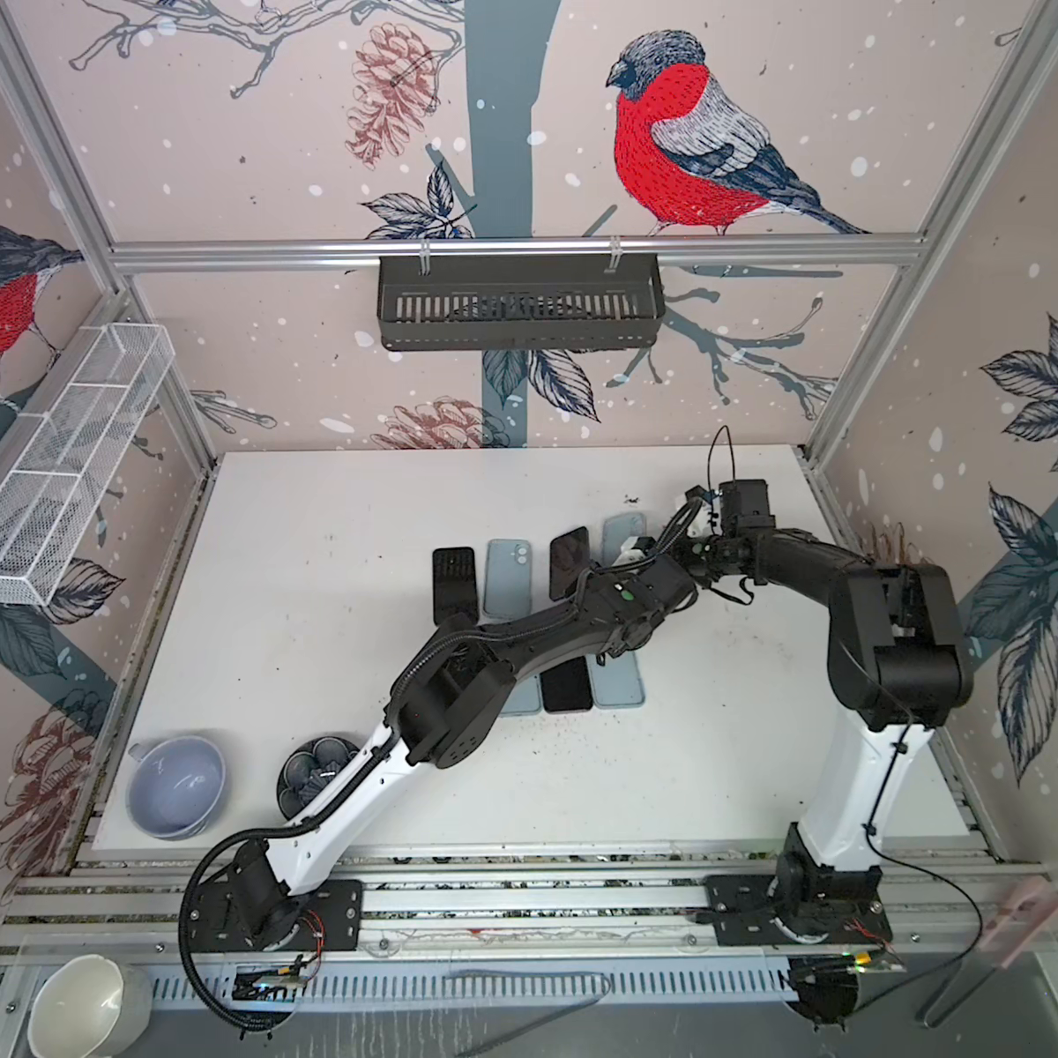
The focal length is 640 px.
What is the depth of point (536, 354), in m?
1.148
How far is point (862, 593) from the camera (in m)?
0.562
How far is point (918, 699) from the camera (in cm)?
53.9
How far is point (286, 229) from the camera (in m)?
0.965
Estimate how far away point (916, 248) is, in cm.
95.3
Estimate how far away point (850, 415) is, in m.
1.193
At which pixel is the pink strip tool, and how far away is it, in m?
(1034, 905), 0.751 m
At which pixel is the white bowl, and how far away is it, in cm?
(90, 1004), 68.5 cm
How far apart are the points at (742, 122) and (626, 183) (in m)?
0.163
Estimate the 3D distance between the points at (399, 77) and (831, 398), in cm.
91.9
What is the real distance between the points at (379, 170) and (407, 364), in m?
0.329
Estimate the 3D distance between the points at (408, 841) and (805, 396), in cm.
102.6
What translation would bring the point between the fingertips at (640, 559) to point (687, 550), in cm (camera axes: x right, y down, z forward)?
4.2, -2.0, -9.9
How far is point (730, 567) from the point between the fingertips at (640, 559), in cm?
20.9
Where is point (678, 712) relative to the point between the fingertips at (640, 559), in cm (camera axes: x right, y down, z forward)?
2.5, 20.9, -11.5
